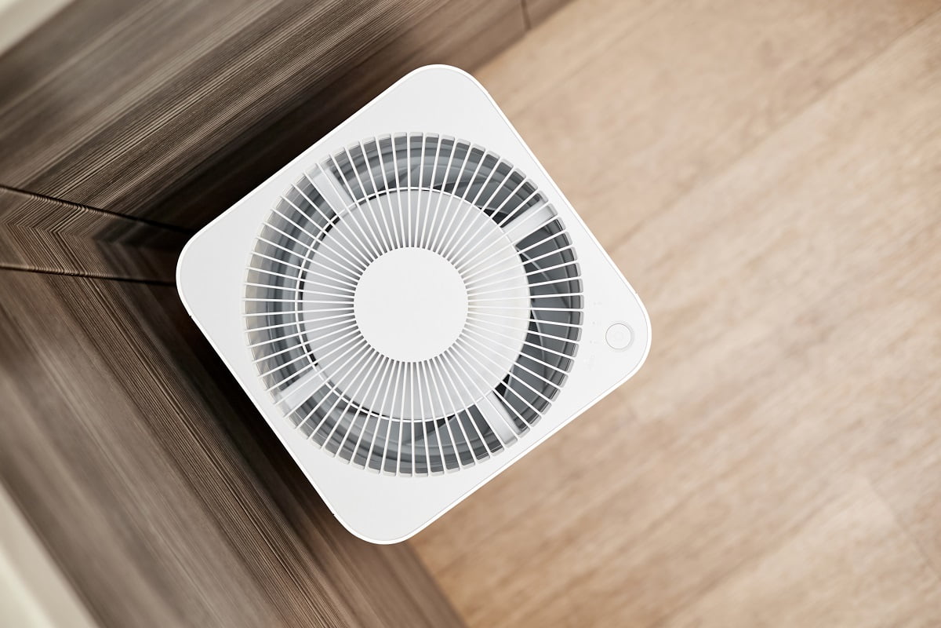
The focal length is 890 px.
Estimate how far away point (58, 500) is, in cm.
48.9
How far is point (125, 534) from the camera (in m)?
0.508
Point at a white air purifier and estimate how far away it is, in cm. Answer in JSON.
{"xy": [414, 303], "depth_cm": 56.7}
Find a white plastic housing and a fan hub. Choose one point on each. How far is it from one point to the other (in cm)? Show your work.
White plastic housing: at (226, 307), depth ≈ 58.2 cm
Fan hub: at (410, 304), depth ≈ 56.7 cm
Gap in the image plane ≈ 12.1 cm
Depth gap = 58.2 − 56.7 = 1.5 cm
Distance = √(gap in the image plane² + depth gap²) = √(12.1² + 1.5²) = 12.2 cm
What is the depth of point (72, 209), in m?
0.568
